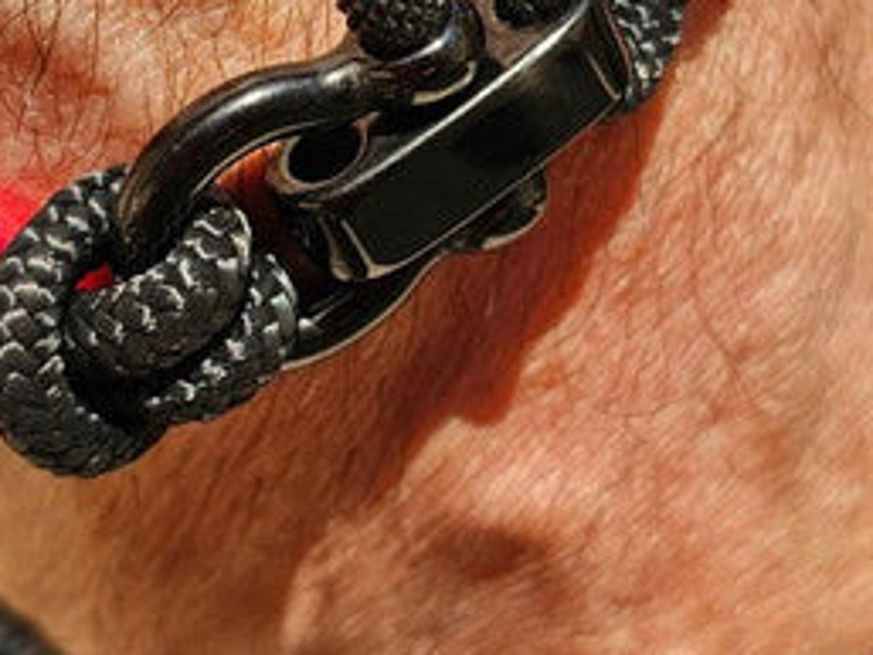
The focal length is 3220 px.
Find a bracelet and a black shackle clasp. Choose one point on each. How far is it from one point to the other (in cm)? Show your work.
Bracelet: at (331, 130), depth ≈ 20.7 cm
Black shackle clasp: at (388, 137), depth ≈ 20.3 cm
Offset in the image plane ≈ 0.4 cm
Depth offset = 20.7 − 20.3 = 0.4 cm
Straight-line distance = √(offset in the image plane² + depth offset²) = √(0.4² + 0.4²) = 0.6 cm
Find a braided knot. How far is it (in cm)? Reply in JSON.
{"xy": [123, 330], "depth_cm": 20.2}
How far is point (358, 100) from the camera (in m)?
0.201
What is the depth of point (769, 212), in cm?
22.8
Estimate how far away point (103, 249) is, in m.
0.206
